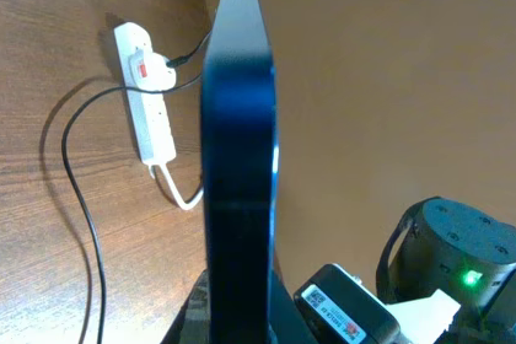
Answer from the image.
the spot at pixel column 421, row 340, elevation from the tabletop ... 31.2 cm.
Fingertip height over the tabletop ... 28.0 cm.
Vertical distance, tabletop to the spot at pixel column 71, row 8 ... 0.0 cm.
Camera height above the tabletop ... 32.3 cm.
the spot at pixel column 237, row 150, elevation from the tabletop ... 30.4 cm.
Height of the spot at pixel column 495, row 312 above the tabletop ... 35.1 cm.
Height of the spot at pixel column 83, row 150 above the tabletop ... 0.0 cm.
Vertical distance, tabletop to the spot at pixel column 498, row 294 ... 35.5 cm.
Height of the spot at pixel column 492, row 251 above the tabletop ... 35.6 cm.
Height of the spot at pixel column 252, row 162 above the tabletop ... 30.6 cm.
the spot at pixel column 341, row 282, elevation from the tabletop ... 28.5 cm.
